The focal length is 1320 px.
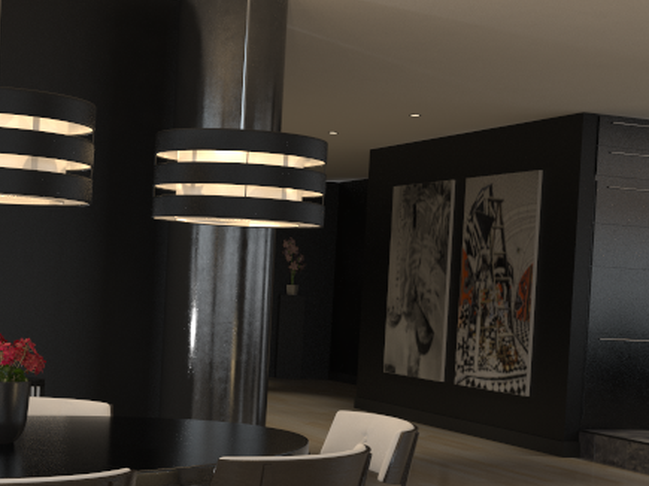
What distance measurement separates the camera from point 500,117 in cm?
1112

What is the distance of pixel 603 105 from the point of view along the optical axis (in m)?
10.2

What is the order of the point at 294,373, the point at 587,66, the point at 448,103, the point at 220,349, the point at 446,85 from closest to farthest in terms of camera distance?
the point at 220,349 < the point at 587,66 < the point at 446,85 < the point at 448,103 < the point at 294,373

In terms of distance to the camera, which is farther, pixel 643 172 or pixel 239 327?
pixel 643 172

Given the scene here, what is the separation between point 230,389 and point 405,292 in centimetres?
664

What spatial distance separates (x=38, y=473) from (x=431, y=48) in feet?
18.7

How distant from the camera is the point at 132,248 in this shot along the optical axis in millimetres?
6856

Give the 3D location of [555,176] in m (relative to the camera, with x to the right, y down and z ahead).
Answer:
(1.87, -0.53, 10.88)

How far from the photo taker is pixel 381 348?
530 inches

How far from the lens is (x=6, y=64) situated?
6.29m

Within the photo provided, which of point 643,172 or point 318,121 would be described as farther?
point 318,121

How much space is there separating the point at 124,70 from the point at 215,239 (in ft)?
3.45

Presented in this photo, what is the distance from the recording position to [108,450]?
11.2ft

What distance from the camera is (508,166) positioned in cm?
1154

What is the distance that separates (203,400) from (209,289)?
55 centimetres

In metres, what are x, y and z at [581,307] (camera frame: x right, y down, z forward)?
(2.03, 0.52, 10.58)

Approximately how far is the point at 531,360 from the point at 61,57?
5706mm

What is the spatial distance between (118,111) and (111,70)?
0.21 metres

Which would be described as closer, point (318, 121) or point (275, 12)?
point (275, 12)

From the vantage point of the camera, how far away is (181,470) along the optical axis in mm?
3173

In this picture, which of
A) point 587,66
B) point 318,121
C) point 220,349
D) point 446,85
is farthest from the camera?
point 318,121

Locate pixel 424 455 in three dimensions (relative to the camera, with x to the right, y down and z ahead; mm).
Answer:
(765, 1633, 10082)

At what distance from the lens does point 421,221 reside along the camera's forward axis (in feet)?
42.0
